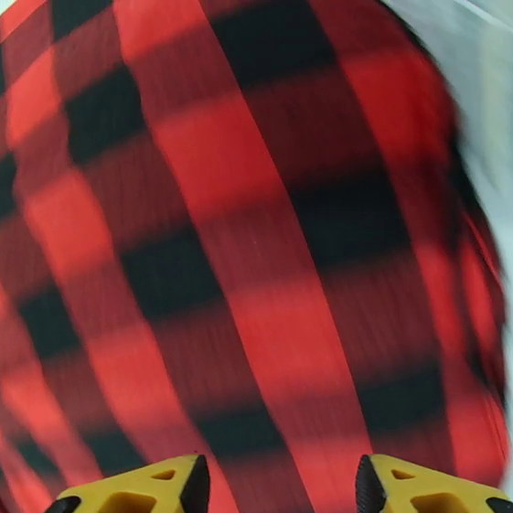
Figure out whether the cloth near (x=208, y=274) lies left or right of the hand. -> Easy: left.
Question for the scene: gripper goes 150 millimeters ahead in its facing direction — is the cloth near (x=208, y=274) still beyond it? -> no
